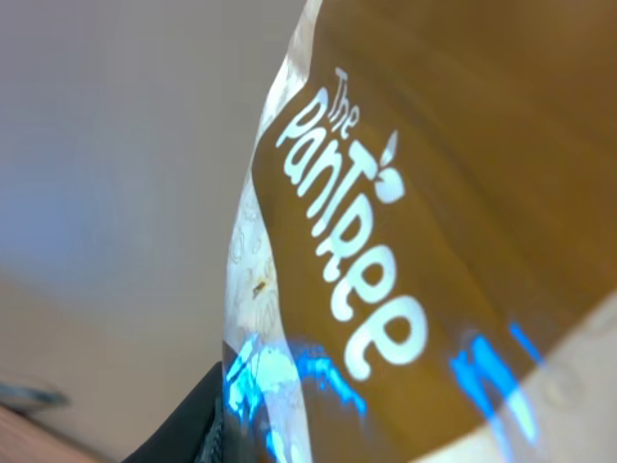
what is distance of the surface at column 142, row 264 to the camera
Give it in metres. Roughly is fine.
Roughly 0.28 metres.
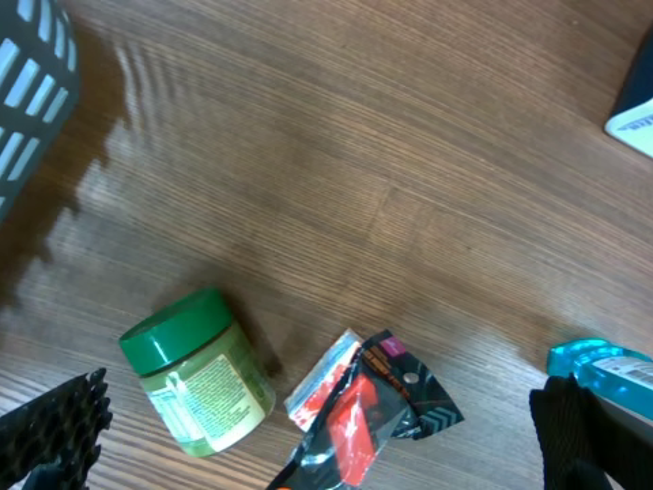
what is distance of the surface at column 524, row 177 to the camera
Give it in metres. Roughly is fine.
Roughly 0.35 metres.
